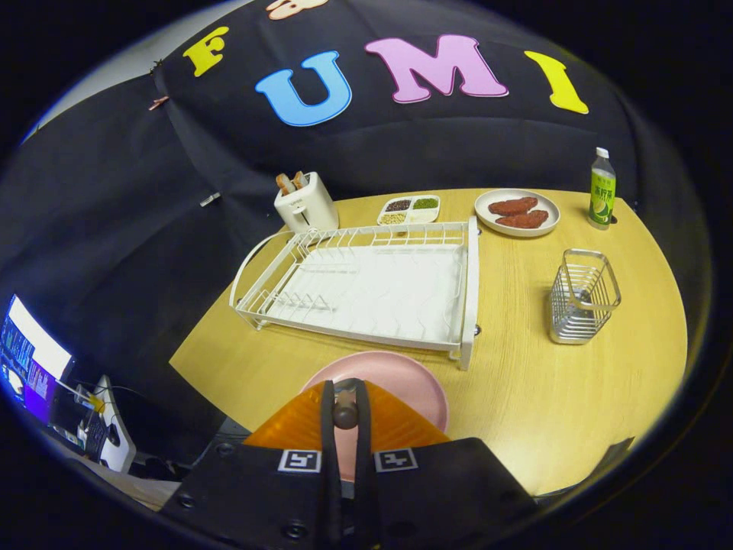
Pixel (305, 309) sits 0.454 m from the camera.
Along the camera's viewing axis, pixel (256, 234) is 0.985 m out.
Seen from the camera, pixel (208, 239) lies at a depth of 0.854 m.
